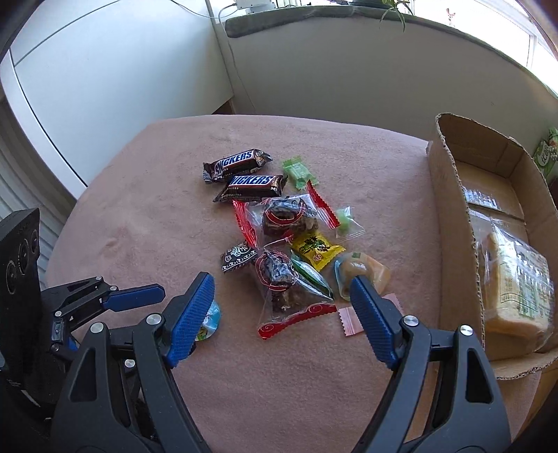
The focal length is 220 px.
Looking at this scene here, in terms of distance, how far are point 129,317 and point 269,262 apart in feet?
0.536

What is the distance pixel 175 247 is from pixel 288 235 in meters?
0.122

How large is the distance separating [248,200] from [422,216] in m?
0.177

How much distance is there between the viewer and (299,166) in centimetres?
23.7

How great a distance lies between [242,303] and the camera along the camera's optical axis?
16.2 cm

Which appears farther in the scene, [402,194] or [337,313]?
[402,194]

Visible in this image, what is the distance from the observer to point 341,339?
131 mm

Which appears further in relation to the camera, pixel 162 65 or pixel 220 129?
pixel 162 65

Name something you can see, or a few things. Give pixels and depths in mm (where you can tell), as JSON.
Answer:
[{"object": "bagged loaf", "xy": [516, 282]}, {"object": "open cardboard box", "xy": [450, 195], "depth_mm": 135}]

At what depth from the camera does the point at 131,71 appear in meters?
0.344

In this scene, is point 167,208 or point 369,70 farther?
point 369,70

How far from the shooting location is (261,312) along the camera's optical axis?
0.155 m

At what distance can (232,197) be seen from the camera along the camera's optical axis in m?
0.219

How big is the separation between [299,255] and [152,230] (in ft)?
0.580

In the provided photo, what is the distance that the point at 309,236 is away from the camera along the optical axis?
181 millimetres

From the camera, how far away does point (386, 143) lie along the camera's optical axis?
0.241 m

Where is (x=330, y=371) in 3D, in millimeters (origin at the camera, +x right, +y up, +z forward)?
(35, -106, 119)

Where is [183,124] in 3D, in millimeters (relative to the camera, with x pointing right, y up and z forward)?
(-198, 194, 375)
